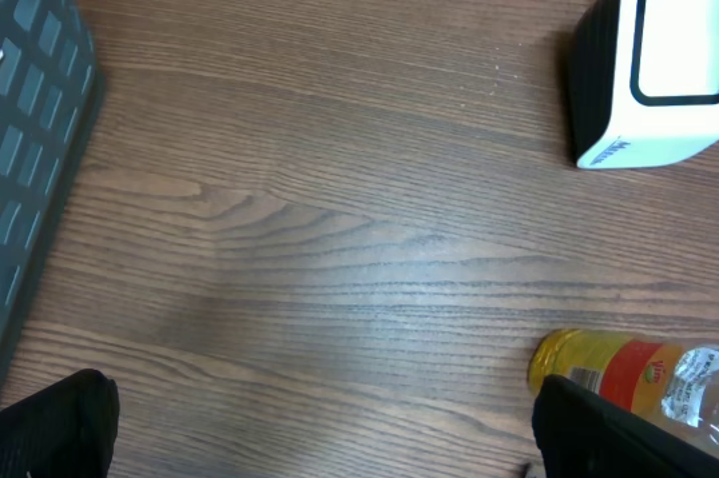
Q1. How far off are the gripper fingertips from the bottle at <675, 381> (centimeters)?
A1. 19.6cm

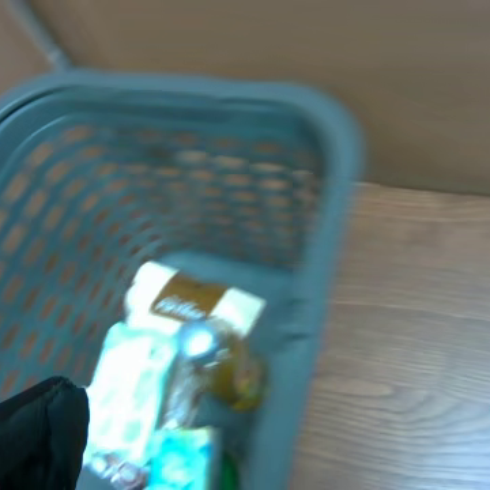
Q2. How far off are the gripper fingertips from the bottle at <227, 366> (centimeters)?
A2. 28.2cm

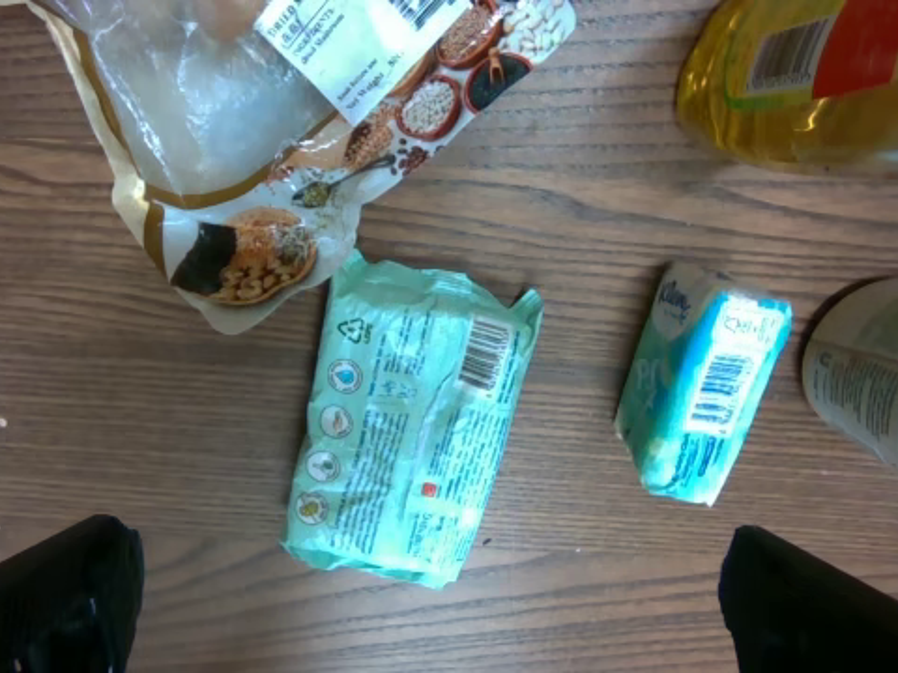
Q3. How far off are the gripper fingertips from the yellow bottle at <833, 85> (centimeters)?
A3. 13.6cm

